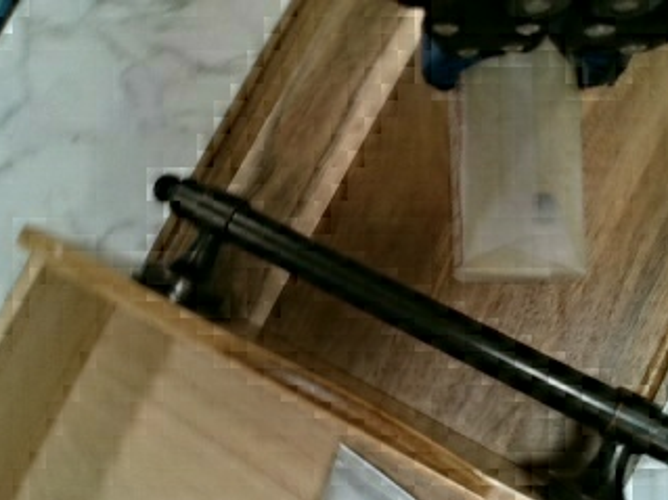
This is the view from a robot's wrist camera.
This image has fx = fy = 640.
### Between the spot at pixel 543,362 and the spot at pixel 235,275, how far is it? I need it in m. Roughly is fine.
About 0.20 metres.

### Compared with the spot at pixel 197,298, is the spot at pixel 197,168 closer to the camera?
No.

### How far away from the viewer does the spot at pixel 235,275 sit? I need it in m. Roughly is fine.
About 0.42 metres.

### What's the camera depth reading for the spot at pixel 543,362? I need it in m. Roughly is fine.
About 0.30 metres.

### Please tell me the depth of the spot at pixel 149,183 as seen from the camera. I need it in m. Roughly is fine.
About 0.45 metres.

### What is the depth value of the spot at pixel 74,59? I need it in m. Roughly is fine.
About 0.48 metres.

